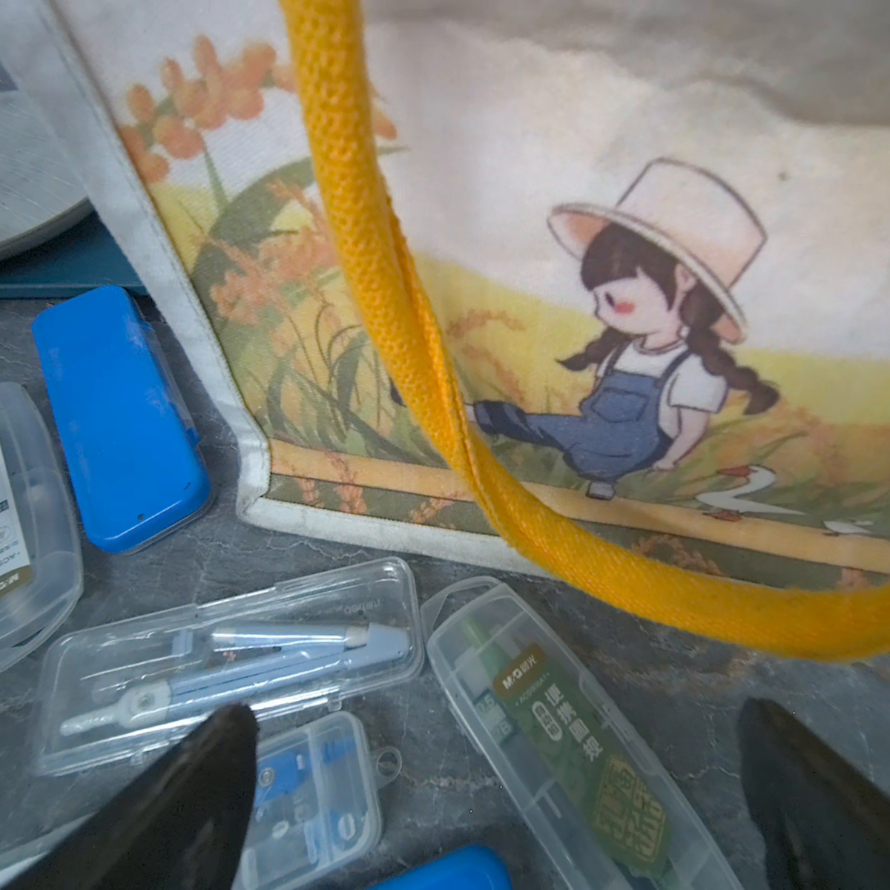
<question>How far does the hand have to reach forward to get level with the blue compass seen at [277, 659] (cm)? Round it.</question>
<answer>7</answer>
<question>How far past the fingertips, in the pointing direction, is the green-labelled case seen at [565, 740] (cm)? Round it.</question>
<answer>5</answer>
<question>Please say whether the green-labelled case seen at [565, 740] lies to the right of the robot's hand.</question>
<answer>Yes.</answer>
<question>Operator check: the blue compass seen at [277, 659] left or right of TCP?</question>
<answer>left</answer>
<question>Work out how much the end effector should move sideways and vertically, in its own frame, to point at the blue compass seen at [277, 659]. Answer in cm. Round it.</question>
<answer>9 to the left; 7 down</answer>
